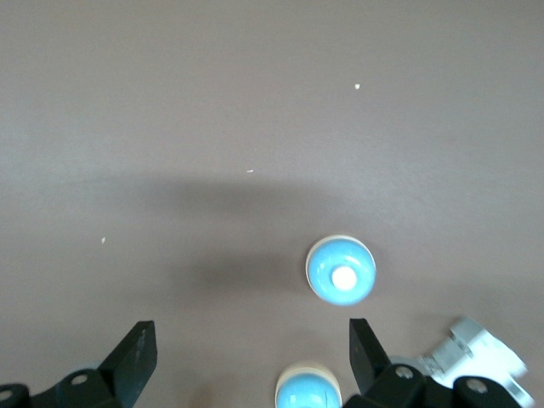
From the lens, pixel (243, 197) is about 32.0 centimeters away.
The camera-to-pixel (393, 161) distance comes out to 30.6 centimeters.
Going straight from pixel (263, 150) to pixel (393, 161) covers 12.3 centimeters.
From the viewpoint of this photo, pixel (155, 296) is 33.2 centimeters away.
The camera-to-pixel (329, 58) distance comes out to 30.8 centimeters.
